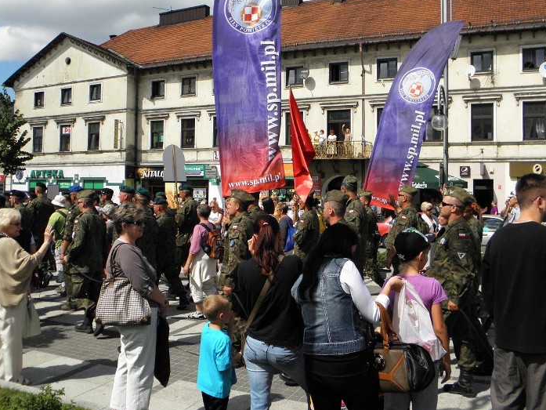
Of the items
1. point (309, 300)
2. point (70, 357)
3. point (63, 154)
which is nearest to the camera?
point (309, 300)

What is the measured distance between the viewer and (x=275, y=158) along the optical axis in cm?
665

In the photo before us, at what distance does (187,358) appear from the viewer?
668 centimetres

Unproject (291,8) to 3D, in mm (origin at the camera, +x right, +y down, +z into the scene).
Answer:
(1337, -14030, 37964)

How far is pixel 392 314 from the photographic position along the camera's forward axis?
145 inches

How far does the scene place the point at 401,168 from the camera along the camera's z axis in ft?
31.4

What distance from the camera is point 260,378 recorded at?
12.5 ft

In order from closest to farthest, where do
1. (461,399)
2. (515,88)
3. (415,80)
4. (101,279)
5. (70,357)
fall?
(461,399)
(70,357)
(101,279)
(415,80)
(515,88)

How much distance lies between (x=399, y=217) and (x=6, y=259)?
5257 mm

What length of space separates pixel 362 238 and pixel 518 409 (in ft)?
16.7

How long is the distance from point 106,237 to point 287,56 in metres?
26.3

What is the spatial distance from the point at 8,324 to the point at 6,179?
39.7m

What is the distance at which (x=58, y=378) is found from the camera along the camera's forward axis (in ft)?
19.3

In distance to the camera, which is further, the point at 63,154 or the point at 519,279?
the point at 63,154

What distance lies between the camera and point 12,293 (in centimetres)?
546

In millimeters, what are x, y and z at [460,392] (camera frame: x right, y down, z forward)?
(1888, 1889, 5508)

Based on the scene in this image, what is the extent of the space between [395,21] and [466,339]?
2914cm

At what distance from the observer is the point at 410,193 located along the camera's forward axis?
838 centimetres

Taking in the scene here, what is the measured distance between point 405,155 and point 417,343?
21.0 ft

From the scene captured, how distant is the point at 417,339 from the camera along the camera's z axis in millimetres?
3634

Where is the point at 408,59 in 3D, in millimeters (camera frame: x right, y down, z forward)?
(2523, -2703, 10012)

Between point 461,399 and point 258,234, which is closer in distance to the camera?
point 258,234
